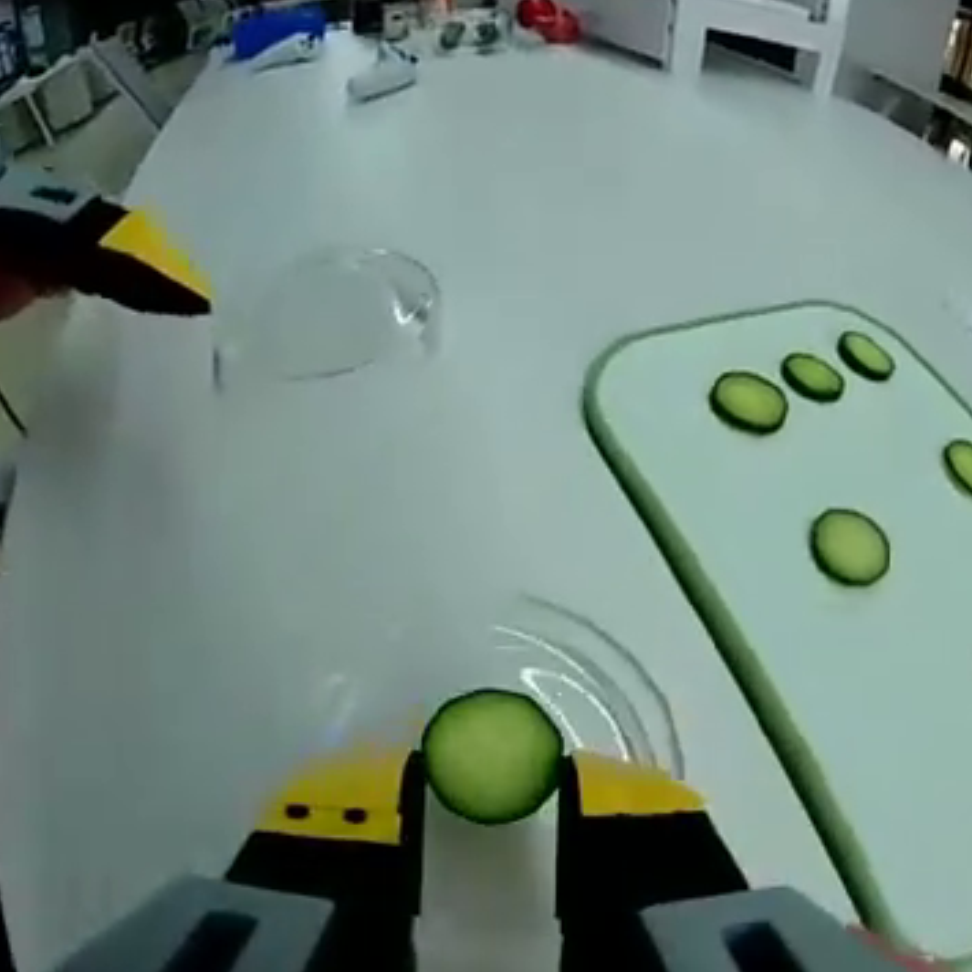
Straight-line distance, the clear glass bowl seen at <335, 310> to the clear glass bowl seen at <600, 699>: 21.8 centimeters.
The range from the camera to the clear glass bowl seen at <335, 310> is 27.5 centimeters.
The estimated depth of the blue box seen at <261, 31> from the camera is 86.3 centimeters.
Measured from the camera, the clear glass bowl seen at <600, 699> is 15.6 centimeters away.
